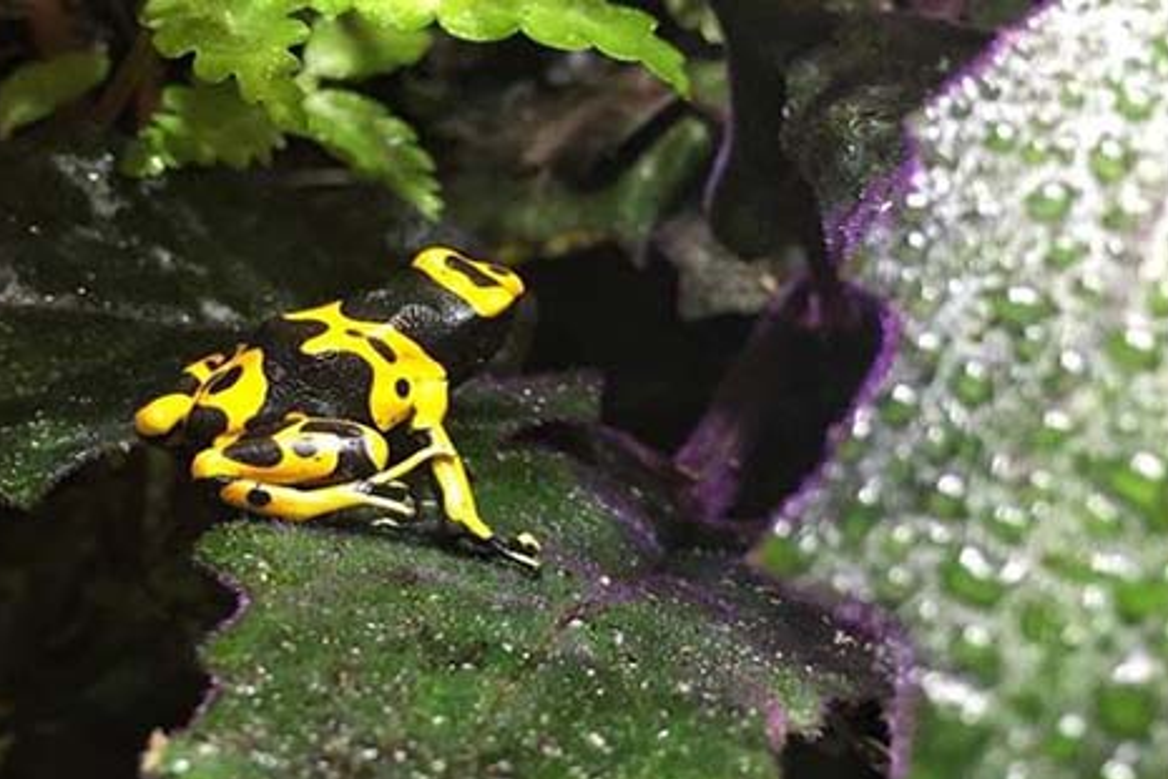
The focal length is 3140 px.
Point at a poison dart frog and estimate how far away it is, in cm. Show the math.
Location: (350, 403)
Edge pixels: (139, 433), (506, 337)
Apparent span = sqrt((506 - 139)^2 + (433 - 337)^2) = 379 px
Physical span: about 3.2 cm
Distance from the camera = focal length * physical span / apparent span = 3140 * 3.2 / 379 = 26.5 cm
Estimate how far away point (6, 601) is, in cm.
32.2
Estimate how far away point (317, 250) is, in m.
0.30
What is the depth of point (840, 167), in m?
0.27
